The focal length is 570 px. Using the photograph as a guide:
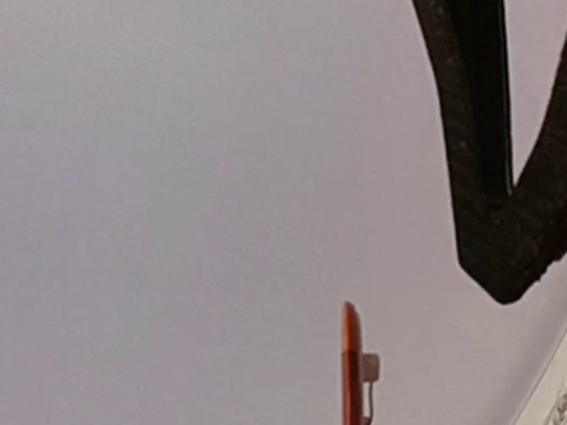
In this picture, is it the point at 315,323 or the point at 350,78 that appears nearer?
the point at 350,78

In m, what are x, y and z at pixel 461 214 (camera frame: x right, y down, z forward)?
(0.030, 0.000, 0.094)

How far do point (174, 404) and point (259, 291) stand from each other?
18.0 centimetres

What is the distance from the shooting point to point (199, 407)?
0.635 m

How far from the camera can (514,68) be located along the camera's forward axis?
0.528 metres

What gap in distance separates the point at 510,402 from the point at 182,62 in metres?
0.518

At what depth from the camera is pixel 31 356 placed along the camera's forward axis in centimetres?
65.4

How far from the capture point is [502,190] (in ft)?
0.286

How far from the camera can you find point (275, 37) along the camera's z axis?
0.556 metres

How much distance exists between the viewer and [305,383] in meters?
0.613

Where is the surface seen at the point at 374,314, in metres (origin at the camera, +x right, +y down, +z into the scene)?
(0.095, 0.109, 0.590)

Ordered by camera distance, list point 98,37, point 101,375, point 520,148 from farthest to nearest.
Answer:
point 101,375 > point 98,37 > point 520,148

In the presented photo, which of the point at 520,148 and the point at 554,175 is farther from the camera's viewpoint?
the point at 520,148

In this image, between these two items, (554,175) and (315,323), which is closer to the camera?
(554,175)

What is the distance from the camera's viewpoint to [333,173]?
0.571 meters

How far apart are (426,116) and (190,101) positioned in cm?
24.2

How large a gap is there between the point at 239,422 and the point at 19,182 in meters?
0.375

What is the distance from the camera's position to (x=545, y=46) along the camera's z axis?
0.520 m

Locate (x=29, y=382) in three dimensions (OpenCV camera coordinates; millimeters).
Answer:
(-327, 218, 662)

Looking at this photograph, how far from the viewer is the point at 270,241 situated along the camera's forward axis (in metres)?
0.591

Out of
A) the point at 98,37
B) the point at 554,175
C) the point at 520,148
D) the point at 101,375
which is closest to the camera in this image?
the point at 554,175

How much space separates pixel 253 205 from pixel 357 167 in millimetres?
114

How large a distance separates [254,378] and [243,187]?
8.45 inches
